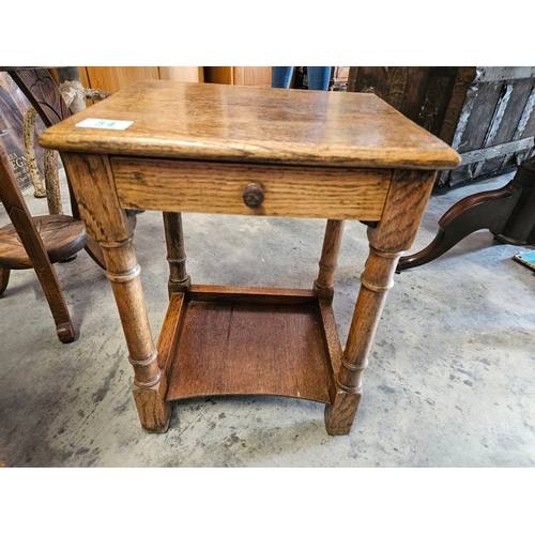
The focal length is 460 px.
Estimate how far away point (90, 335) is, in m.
0.98
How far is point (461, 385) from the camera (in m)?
0.91
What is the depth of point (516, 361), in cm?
97.2
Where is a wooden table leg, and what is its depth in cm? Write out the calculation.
Position in the image: (121, 281)
Endpoints: (87, 155), (164, 431)
Span in pixels = sqrt((164 - 87)^2 + (431 - 155)^2) = 287 px
Physical span: about 38.4 cm
Distance = focal length * physical span / span in pixels = 460 * 38.4 / 287 = 61.5 cm
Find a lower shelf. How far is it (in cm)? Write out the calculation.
Position in the image: (249, 344)
Endpoints: (159, 341), (339, 346)
Span in pixels = sqrt((339 - 159)^2 + (346 - 341)^2) = 180 px
Physical span: about 34.8 cm
Distance = focal length * physical span / span in pixels = 460 * 34.8 / 180 = 88.9 cm
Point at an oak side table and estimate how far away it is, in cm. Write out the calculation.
Position in the image: (261, 183)
Endpoints: (113, 96), (370, 344)
Span in pixels = sqrt((370 - 113)^2 + (344 - 96)^2) = 357 px
Physical span: about 45.8 cm
Distance = focal length * physical span / span in pixels = 460 * 45.8 / 357 = 59.0 cm
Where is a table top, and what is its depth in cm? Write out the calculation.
Position in the image: (255, 128)
Endpoints: (49, 128), (457, 154)
Span in pixels = sqrt((457 - 49)^2 + (154 - 128)^2) = 409 px
Physical span: about 50.1 cm
Distance = focal length * physical span / span in pixels = 460 * 50.1 / 409 = 56.3 cm
